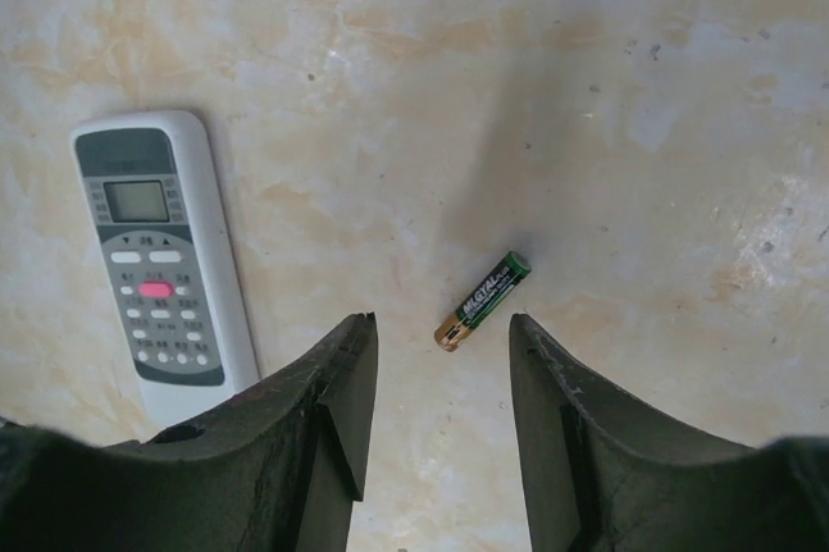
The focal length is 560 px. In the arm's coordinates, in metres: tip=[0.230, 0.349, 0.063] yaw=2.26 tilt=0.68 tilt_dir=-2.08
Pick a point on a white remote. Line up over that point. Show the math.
White remote: pixel (142, 151)
Where the gripper would land: (477, 279)
Error right in the image: about -0.120 m
Error up in the image: about 0.042 m
Image right, in the arm's axes = (cos(yaw), sin(yaw)) = (cos(2.26), sin(2.26)) = (-0.636, 0.772)
Image up, in the arm's axes = (-sin(yaw), cos(yaw)) = (-0.772, -0.636)
Move = error right * image right + error up * image up = -0.120 * (-0.636, 0.772) + 0.042 * (-0.772, -0.636) = (0.044, -0.119) m
Target = tip + move = (0.230, 0.349) + (0.044, -0.119) = (0.274, 0.230) m
Length of the move = sqrt(0.044^2 + (-0.119)^2) = 0.127 m
Lined up before the move (within 0.02 m)? 0.127 >= 0.02, so no
